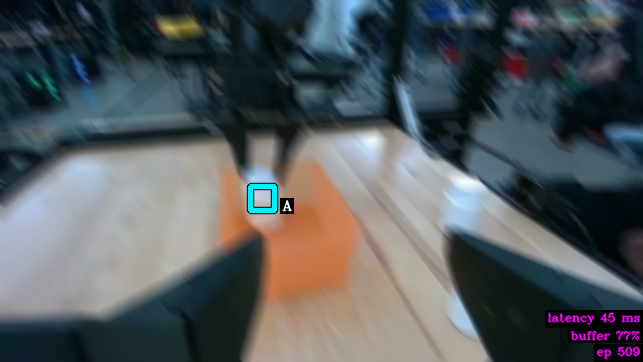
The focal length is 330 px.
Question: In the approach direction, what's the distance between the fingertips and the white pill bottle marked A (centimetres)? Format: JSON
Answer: {"answer_cm": 25.9}

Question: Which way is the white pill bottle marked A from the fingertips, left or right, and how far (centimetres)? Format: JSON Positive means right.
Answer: {"right_cm": -8.4}

